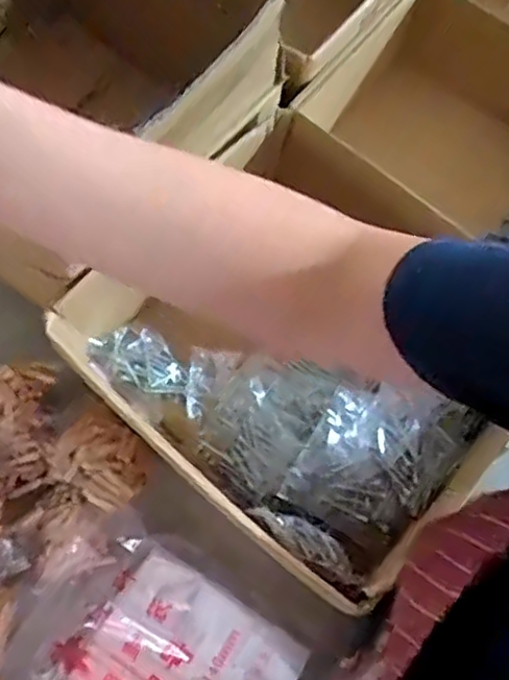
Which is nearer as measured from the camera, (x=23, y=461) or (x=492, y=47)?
(x=23, y=461)

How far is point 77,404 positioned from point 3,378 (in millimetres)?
62

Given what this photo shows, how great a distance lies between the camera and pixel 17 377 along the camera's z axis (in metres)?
0.575

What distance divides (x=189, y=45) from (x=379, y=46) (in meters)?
0.246

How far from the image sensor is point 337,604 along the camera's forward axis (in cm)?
46.0

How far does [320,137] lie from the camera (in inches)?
22.78

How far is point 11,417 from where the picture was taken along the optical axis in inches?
21.83

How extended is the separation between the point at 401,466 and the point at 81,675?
27.5 cm

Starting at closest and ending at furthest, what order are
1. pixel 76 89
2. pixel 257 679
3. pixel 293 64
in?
pixel 257 679, pixel 293 64, pixel 76 89

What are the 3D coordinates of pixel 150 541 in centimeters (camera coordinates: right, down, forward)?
(-8.0, 15.5, 55.9)

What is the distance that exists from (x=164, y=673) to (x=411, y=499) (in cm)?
22.1

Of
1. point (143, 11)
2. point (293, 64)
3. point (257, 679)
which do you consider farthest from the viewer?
point (143, 11)

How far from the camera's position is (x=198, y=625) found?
547 millimetres

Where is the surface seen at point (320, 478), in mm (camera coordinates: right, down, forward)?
(49, 102, 538)

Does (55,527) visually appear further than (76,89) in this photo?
No

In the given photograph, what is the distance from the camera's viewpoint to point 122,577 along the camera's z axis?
1.776 ft

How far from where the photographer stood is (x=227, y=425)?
1.926ft

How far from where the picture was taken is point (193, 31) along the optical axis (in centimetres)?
64.0

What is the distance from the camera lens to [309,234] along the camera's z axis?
0.352m

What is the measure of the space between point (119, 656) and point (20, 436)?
0.602ft

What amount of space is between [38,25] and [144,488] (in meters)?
0.489

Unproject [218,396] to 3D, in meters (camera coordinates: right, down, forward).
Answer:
(-0.030, 0.047, 0.603)

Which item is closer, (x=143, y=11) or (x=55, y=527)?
(x=55, y=527)
